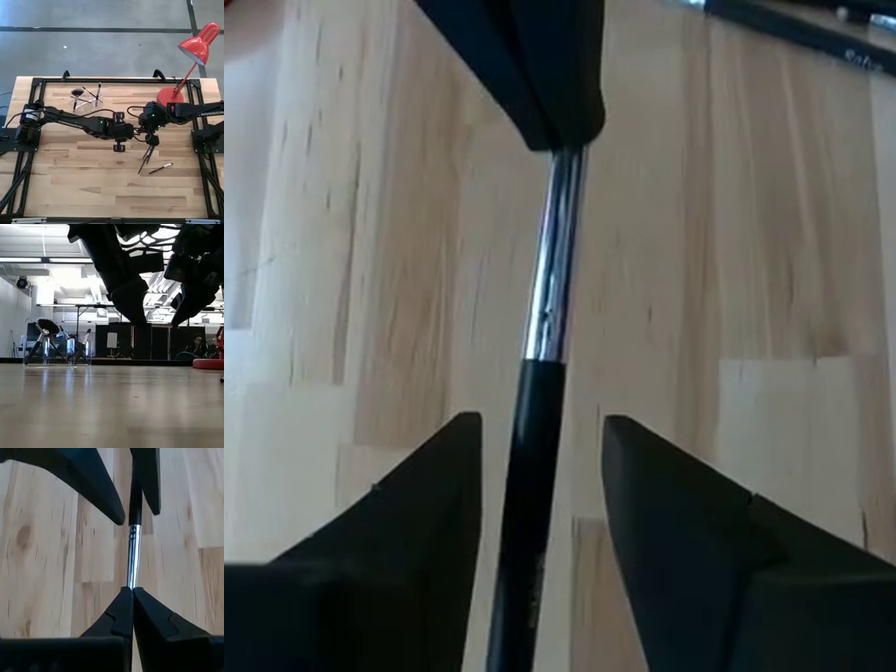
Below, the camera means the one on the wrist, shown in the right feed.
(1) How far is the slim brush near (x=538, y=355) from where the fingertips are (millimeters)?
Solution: approx. 20 mm
